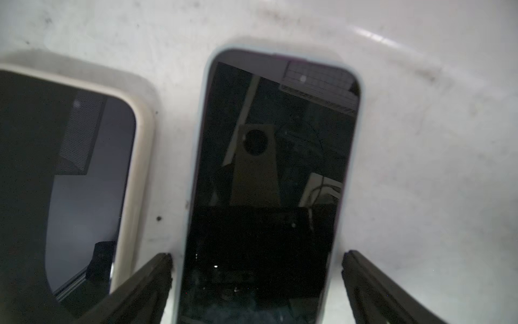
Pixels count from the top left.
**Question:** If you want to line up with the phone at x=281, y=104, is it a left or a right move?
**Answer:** Right.

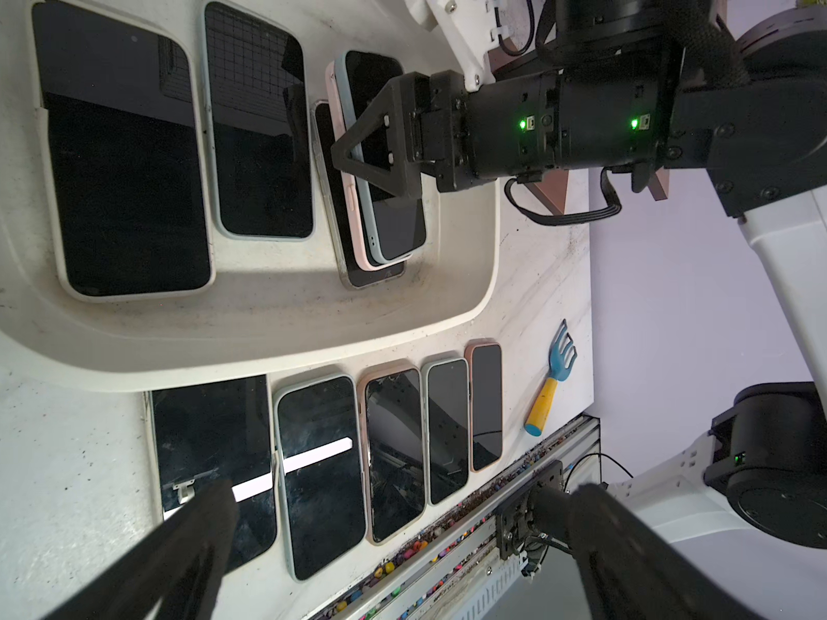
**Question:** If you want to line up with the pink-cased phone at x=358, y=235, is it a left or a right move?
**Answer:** Left.

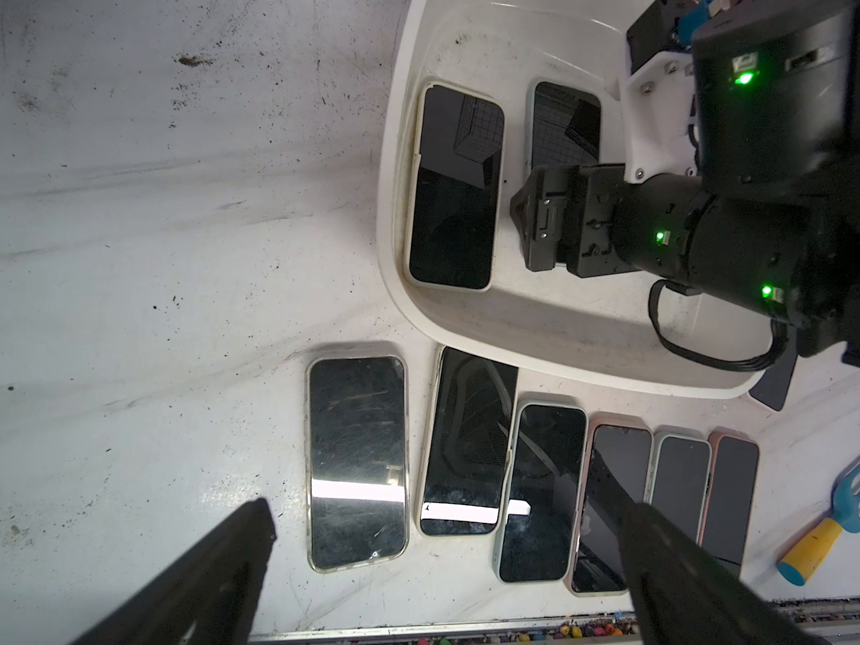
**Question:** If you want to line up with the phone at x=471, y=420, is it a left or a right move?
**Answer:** Right.

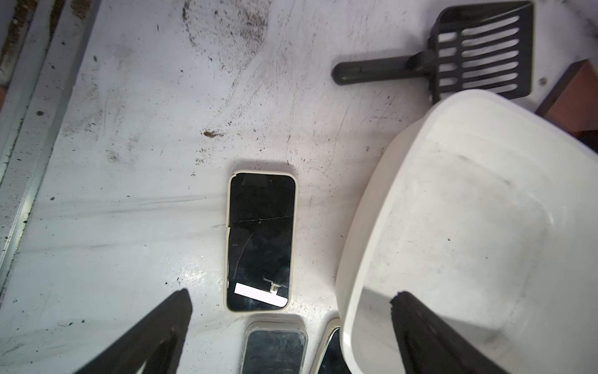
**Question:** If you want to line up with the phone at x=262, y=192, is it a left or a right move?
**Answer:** Left.

